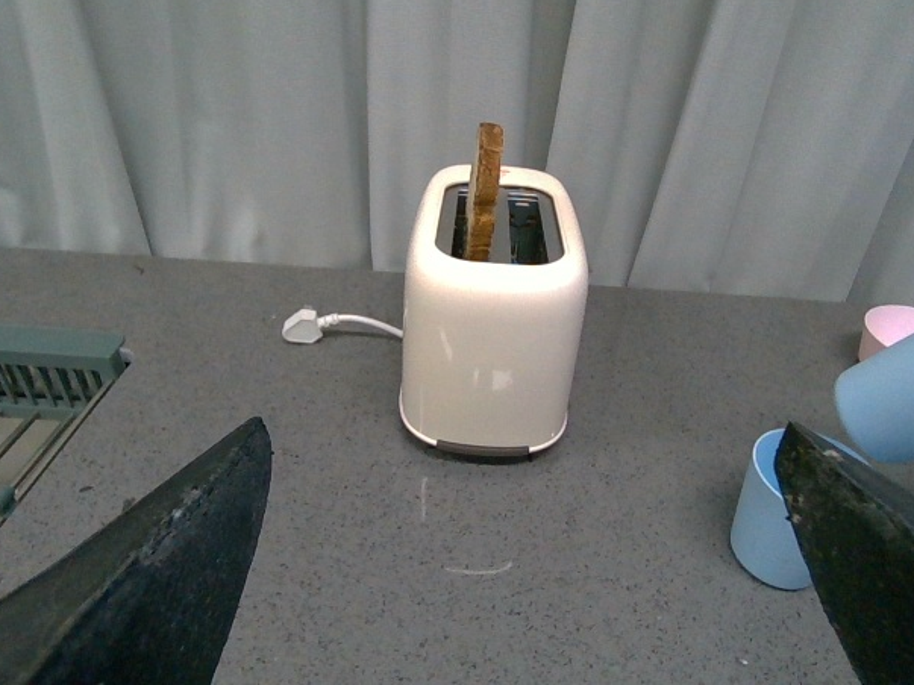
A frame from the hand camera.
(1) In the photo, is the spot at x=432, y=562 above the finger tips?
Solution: no
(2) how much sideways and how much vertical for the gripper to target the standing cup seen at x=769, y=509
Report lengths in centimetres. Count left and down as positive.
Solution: (-17.9, 21.5)
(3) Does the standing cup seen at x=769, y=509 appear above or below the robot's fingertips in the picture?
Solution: below
